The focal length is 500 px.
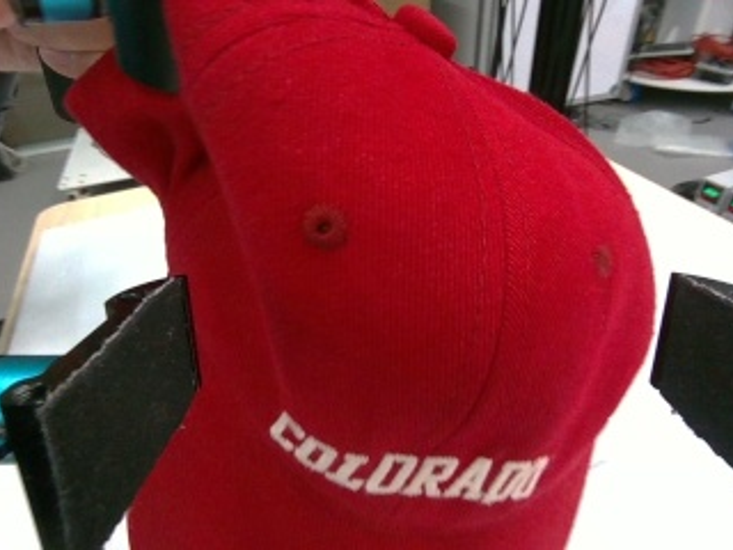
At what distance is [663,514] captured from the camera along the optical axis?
0.219 meters

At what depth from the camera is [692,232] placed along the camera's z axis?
41.4 centimetres

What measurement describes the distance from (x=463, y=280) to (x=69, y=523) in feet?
0.198

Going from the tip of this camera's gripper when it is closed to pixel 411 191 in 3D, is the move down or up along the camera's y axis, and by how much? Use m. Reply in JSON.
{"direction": "up", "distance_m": 0.018}

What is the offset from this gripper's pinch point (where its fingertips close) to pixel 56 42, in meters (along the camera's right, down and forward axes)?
(-0.112, -0.083, 0.050)

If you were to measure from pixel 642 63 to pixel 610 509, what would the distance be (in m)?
2.891

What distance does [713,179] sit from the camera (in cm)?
153.4

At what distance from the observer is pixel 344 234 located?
7.3 cm

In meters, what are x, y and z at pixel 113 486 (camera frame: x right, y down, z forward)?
(-0.036, 0.030, 0.071)

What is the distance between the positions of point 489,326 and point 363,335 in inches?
0.75

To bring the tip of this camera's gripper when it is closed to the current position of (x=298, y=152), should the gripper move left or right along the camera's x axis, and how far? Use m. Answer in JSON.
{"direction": "left", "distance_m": 0.020}

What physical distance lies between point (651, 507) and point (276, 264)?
9.03 inches

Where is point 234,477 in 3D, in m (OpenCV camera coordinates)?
(-0.032, 0.049, 0.119)

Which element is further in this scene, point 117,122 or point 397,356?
point 117,122

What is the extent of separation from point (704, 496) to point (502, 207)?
22.9cm

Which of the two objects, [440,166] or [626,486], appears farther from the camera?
[626,486]

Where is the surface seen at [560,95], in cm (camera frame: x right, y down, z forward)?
(47.4, -44.0, 120.7)

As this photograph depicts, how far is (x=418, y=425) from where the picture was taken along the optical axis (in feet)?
0.265

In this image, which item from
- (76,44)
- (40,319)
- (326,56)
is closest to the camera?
(326,56)

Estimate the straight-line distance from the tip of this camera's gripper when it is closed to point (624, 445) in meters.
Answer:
0.195

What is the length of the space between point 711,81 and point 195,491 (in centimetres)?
300.0

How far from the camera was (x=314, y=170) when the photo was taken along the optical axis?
0.072 m

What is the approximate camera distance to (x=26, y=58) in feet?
0.633

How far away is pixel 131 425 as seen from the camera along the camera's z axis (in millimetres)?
75

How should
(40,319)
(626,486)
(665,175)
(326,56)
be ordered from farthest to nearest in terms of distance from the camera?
(665,175) → (40,319) → (626,486) → (326,56)

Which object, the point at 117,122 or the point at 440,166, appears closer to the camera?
the point at 440,166

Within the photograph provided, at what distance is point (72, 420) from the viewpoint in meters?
0.063
